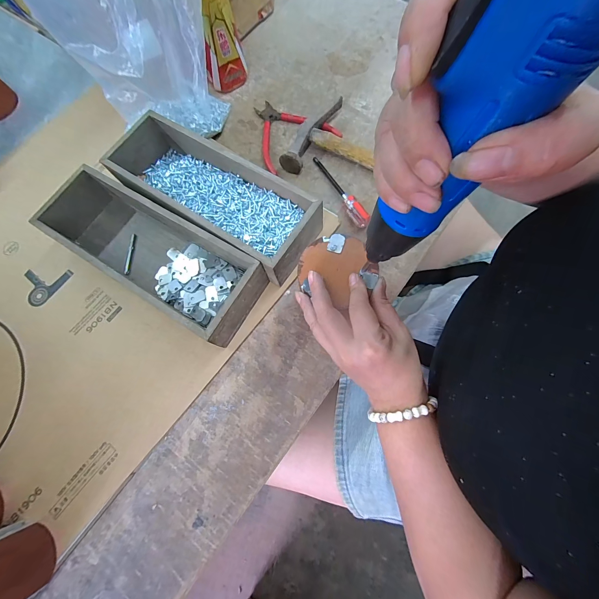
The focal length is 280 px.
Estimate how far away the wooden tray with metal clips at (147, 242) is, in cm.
35.6
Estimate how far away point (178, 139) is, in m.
0.336
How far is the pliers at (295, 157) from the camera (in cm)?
44.4
